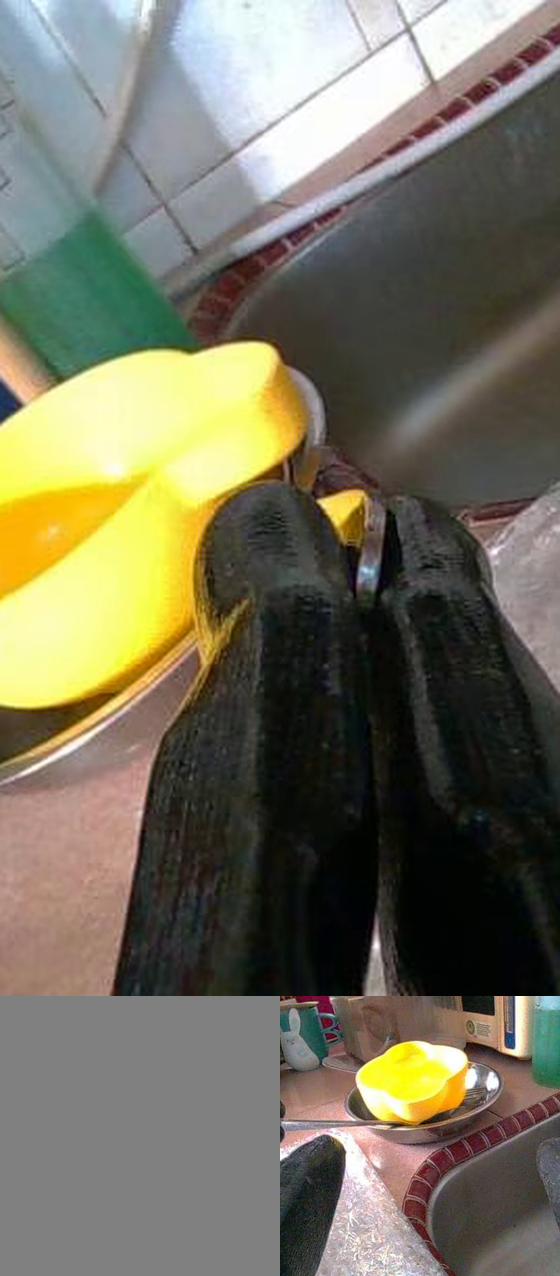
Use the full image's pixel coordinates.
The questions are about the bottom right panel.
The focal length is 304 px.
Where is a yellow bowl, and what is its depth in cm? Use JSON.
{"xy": [410, 1079], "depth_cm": 28.8}
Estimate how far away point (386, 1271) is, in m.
0.15
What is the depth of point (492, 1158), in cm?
28.2
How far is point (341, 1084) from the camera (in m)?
0.45
